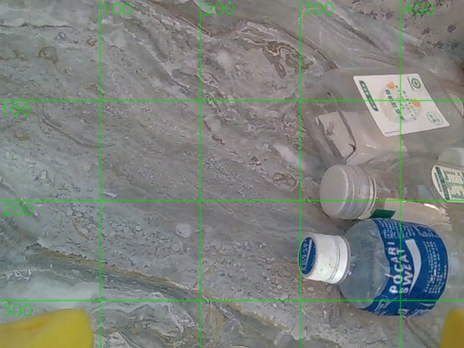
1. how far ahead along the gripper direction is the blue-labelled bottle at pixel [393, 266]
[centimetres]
The blue-labelled bottle at pixel [393, 266]: 11.0 cm.
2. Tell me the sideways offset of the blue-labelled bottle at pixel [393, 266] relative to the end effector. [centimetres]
Best guess: 7.8 cm to the right.
